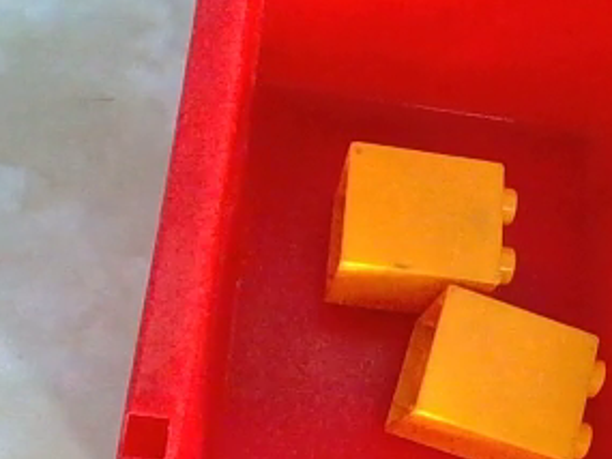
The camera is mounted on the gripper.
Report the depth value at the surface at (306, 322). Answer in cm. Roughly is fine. 22
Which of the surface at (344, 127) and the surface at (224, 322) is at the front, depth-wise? surface at (224, 322)
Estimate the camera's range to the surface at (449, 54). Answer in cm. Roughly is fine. 22
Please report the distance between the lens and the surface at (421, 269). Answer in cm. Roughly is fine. 20
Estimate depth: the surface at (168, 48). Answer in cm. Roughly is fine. 25
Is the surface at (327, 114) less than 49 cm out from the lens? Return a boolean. True
